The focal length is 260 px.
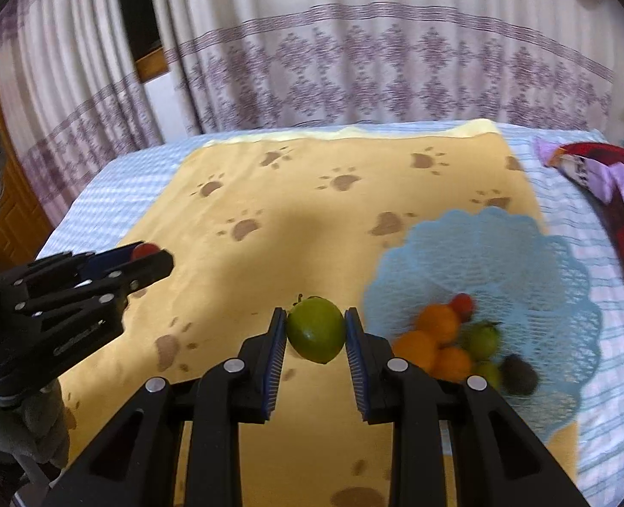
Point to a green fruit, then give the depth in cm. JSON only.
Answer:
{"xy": [316, 328], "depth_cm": 10.9}

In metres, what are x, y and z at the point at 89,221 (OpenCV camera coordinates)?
(-0.562, -0.079, 0.483)

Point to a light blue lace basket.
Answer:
[509,244]

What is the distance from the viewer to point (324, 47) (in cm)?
55.9

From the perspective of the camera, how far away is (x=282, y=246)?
316 mm

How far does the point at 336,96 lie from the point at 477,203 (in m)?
0.562

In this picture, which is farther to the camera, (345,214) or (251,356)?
(345,214)

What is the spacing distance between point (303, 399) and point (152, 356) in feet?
0.588

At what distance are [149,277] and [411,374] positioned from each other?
147mm

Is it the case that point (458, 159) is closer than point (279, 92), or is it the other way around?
point (458, 159)

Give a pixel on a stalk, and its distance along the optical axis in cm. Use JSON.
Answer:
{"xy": [483, 340], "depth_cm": 16.1}

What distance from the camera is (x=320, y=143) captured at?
1.488 ft

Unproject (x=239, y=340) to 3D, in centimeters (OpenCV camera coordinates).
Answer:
(-7.2, 8.6, 24.4)

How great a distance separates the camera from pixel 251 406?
6.5 cm

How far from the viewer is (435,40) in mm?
484

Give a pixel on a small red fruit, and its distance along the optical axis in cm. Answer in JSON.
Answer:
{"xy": [462, 303], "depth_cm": 19.3}

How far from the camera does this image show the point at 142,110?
2.709 ft

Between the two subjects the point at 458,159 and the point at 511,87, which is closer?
the point at 458,159

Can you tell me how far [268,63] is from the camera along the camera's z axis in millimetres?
633

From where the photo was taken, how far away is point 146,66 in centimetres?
70.9

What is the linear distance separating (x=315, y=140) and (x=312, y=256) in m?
0.270
